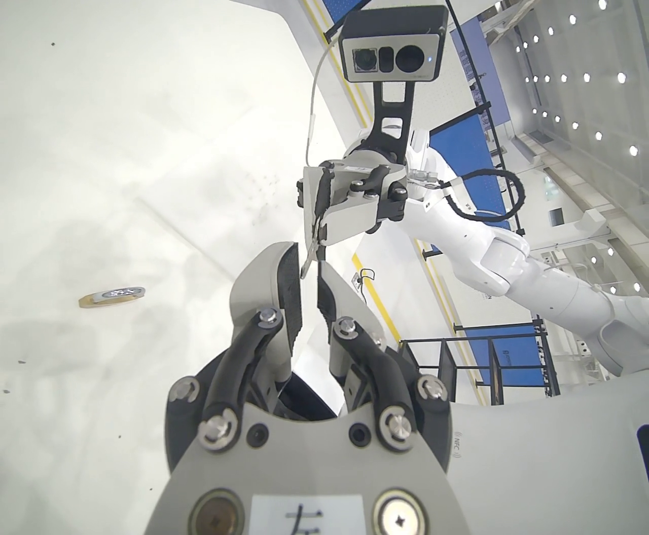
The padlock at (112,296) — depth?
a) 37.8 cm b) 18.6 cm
b) 18.6 cm

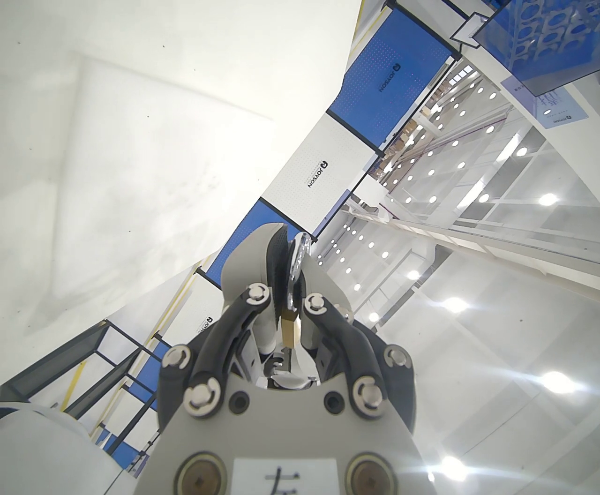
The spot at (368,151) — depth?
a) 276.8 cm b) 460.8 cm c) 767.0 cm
a) 276.8 cm

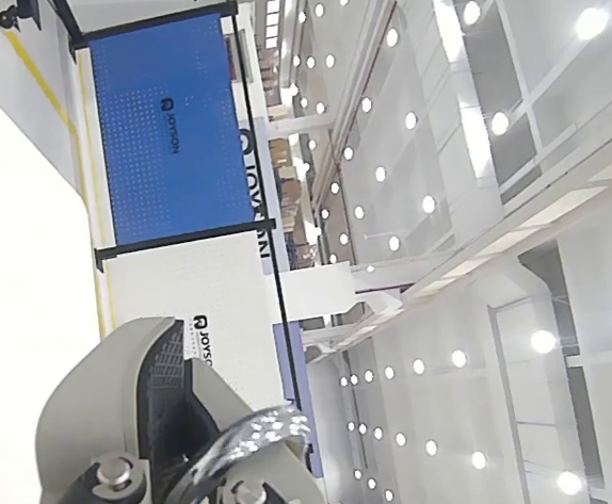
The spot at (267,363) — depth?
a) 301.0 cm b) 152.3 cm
a) 301.0 cm

